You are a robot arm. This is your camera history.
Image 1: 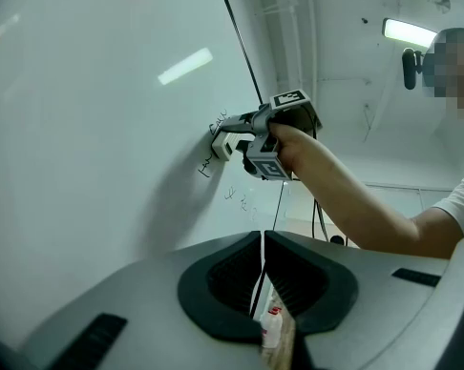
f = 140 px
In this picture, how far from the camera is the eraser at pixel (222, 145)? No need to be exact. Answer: 11 inches.
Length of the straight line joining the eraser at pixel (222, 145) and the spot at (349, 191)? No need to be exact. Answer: 10 inches.
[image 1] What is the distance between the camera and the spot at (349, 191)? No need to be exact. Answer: 6 inches.
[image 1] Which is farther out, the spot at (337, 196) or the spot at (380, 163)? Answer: The spot at (380, 163).
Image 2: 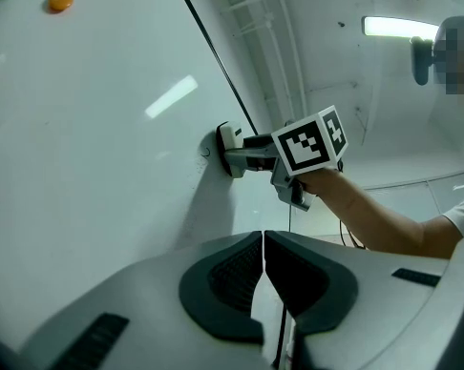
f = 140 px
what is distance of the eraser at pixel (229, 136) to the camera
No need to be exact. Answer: 10 inches.
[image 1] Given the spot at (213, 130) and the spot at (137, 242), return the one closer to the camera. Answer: The spot at (137, 242).
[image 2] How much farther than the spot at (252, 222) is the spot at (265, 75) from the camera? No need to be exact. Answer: 49 inches.
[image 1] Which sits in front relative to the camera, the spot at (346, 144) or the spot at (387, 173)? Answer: The spot at (387, 173).
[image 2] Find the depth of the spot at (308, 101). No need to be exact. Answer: 71 inches.
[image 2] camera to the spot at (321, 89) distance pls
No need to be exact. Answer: 62 inches.
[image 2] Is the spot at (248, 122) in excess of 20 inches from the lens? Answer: Nope.
